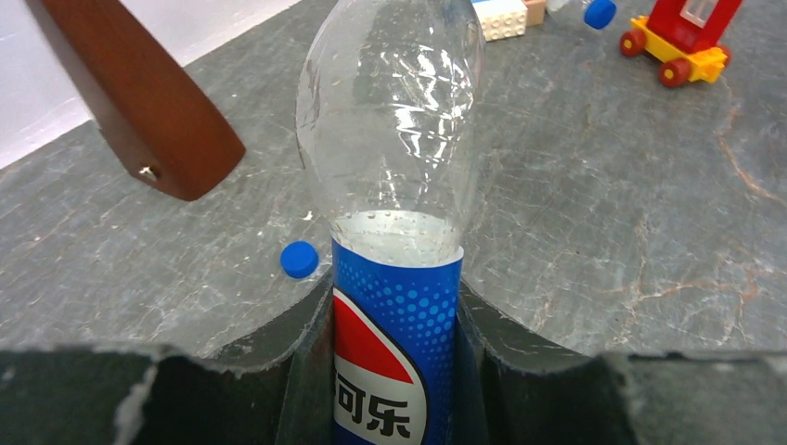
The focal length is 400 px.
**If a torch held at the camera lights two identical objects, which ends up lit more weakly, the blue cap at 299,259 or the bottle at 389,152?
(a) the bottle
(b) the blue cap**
b

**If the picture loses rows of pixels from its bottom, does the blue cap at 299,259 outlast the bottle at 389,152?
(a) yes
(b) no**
b

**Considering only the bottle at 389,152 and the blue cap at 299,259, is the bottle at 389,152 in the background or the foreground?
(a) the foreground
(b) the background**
a

